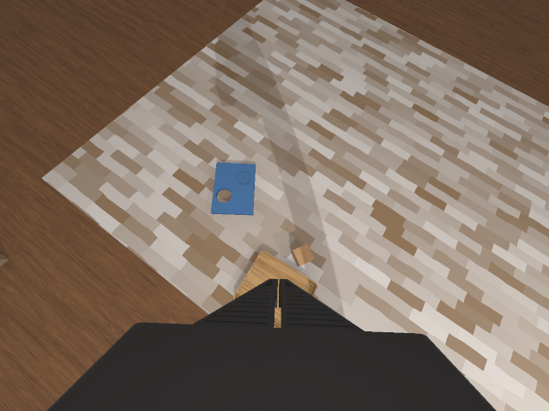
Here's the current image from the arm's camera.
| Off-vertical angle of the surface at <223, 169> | 90° |
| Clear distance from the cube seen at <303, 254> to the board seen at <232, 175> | 11 cm |
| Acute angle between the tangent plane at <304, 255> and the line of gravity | 90° |
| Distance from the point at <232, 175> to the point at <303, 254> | 22 cm |
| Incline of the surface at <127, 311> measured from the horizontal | 0° |
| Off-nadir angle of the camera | 18° |
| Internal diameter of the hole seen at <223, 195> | 3 cm |
